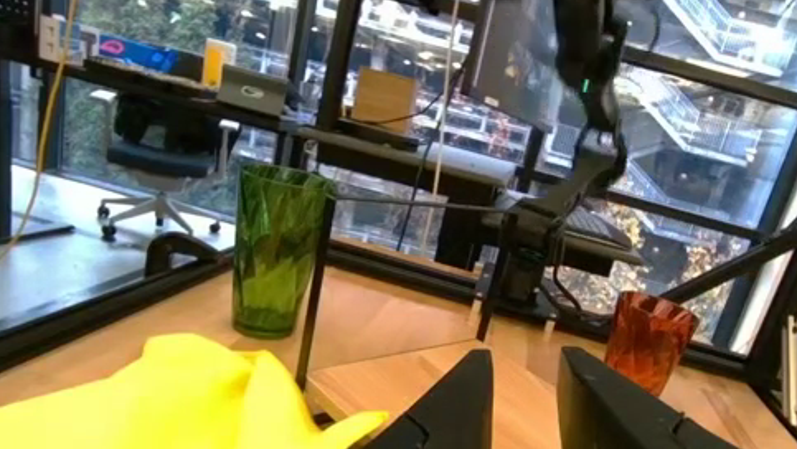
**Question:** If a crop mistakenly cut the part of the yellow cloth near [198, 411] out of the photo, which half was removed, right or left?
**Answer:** Left.

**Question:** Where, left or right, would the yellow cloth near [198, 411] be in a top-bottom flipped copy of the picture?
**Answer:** Left.

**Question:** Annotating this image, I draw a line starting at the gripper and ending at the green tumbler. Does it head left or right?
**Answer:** Left.

